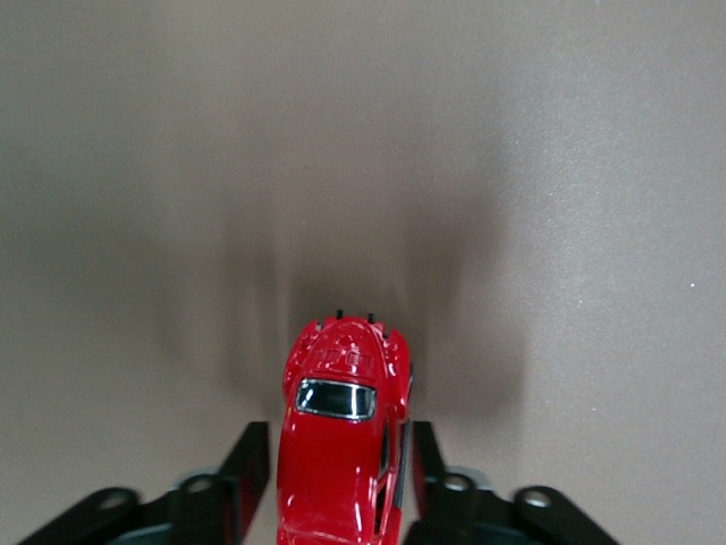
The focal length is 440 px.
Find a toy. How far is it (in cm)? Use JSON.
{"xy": [346, 380], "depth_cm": 13.3}
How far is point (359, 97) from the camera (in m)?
0.15
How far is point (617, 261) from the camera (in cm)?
14.7
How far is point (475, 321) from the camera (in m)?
0.16
